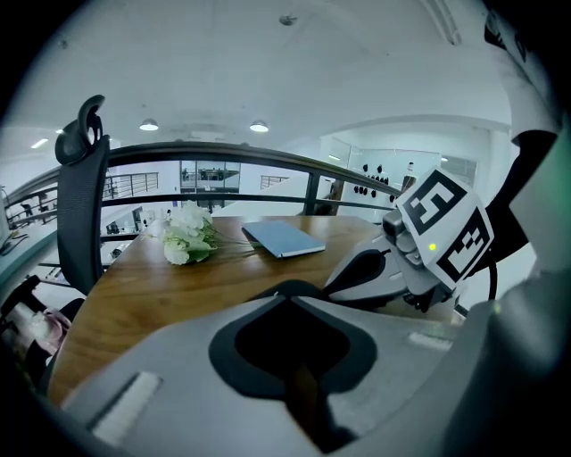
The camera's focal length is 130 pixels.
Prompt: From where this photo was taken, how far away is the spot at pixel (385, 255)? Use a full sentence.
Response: The spot at pixel (385, 255) has a depth from the camera of 13.2 centimetres.

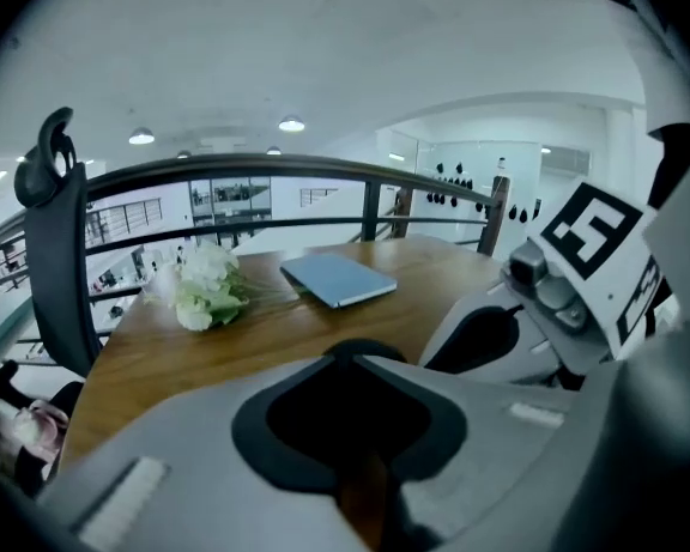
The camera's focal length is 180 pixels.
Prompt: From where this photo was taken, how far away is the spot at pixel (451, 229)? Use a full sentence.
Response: The spot at pixel (451, 229) has a depth from the camera of 349.4 centimetres.

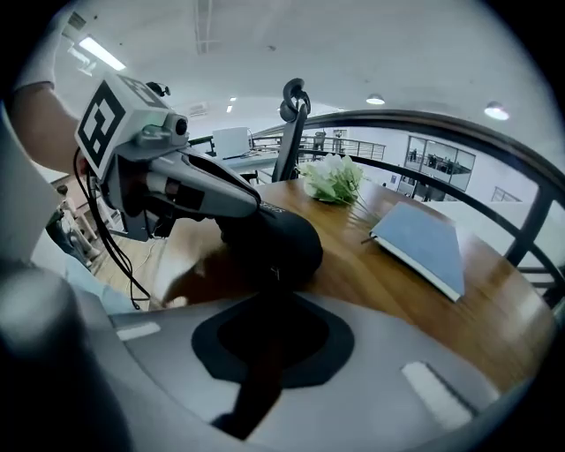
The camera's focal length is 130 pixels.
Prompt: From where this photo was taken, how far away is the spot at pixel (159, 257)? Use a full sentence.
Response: The spot at pixel (159, 257) has a depth from the camera of 15.5 centimetres.

